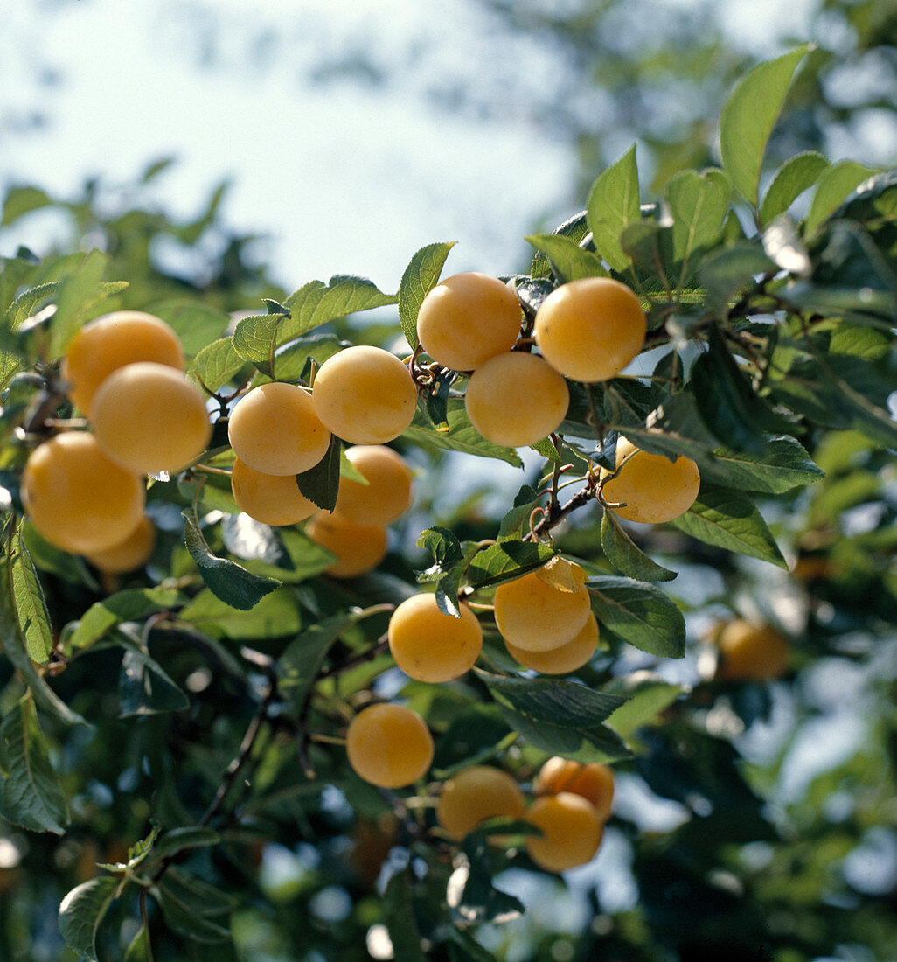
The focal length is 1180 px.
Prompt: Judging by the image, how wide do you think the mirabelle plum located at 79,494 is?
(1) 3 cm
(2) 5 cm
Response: 1

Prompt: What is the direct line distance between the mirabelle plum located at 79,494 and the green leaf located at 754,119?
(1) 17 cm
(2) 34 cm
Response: 1

